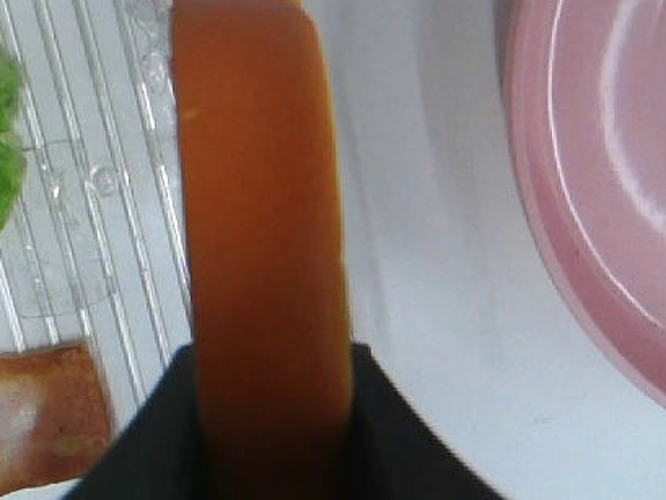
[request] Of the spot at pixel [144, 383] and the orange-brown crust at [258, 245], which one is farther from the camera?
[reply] Of the orange-brown crust at [258, 245] and the spot at pixel [144, 383], the one farther from the camera is the spot at pixel [144, 383].
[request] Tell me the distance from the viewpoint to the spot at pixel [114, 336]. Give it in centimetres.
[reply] The spot at pixel [114, 336] is at a depth of 24.6 cm.
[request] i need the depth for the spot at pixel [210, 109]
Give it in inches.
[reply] The spot at pixel [210, 109] sits 3.4 in from the camera.
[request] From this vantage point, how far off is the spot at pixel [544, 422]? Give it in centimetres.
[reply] The distance from the camera to the spot at pixel [544, 422] is 25.7 cm.
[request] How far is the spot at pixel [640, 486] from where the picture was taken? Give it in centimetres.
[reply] From the lens, the spot at pixel [640, 486] is about 26.3 cm away.
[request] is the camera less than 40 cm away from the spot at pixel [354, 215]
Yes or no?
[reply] yes
